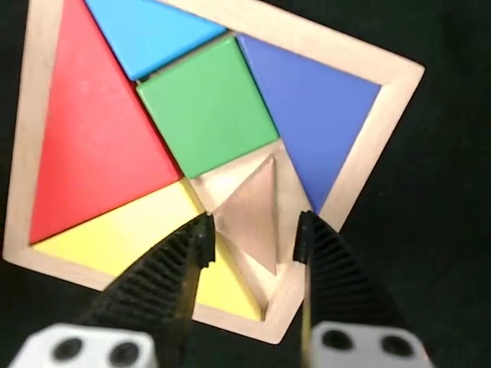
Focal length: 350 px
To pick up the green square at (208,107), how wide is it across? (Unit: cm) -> 3.6 centimeters.
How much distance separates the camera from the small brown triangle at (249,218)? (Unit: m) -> 0.128 meters.
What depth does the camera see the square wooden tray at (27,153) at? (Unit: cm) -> 12.6 centimeters.
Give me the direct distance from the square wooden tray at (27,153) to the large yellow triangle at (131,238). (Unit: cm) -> 4.8 centimeters.
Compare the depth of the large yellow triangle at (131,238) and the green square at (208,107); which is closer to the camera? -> The green square.
